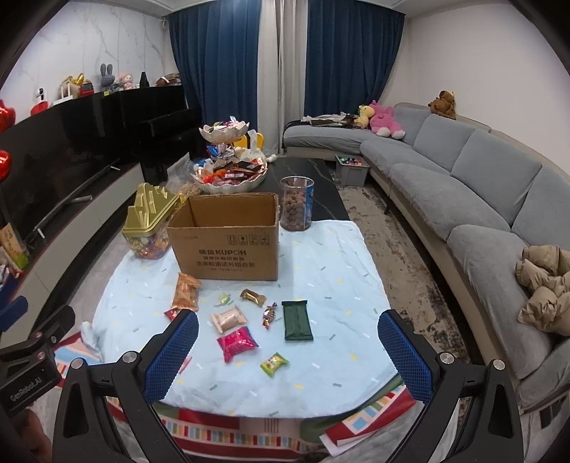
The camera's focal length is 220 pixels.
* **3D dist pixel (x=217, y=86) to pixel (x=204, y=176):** 2272mm
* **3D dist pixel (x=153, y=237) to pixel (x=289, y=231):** 395mm
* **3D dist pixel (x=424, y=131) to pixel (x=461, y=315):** 1732mm
